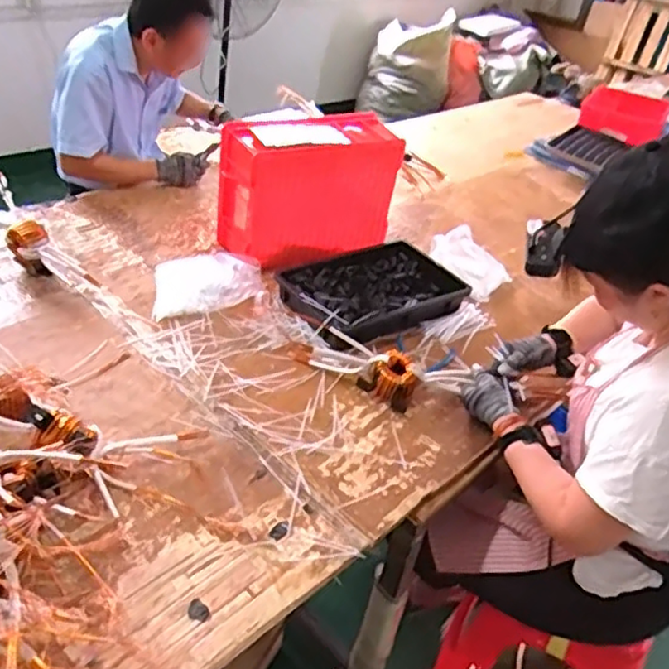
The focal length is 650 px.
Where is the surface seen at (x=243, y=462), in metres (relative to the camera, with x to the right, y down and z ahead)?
(-0.142, 0.198, 1.007)

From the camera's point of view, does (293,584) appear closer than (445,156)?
Yes

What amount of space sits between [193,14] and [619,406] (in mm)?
1331

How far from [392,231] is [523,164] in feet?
2.992

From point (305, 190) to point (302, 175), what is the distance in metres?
0.033

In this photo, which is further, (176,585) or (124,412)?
(124,412)

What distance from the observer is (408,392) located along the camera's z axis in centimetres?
115.6

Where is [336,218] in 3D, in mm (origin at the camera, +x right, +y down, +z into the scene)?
(5, -263, 1469)

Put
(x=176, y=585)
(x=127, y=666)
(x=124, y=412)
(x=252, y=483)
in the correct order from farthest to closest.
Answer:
(x=124, y=412), (x=252, y=483), (x=176, y=585), (x=127, y=666)

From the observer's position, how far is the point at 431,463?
42.00 inches

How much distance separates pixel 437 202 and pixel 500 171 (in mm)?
330

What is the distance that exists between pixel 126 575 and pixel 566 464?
2.377 feet

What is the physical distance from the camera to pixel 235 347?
124.9cm

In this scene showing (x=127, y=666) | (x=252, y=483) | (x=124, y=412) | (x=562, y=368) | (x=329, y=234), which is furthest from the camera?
(x=329, y=234)

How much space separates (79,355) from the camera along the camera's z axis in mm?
1174

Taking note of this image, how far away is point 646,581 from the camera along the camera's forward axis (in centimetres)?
102.0

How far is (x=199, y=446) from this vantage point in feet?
3.314

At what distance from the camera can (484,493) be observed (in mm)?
1316

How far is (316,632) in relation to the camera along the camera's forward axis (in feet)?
5.030

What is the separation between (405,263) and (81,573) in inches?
37.79

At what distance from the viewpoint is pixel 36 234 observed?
129.3 cm

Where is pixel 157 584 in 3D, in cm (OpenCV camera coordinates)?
(-22.6, 32.0, 83.3)

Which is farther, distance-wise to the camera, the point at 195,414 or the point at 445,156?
the point at 445,156
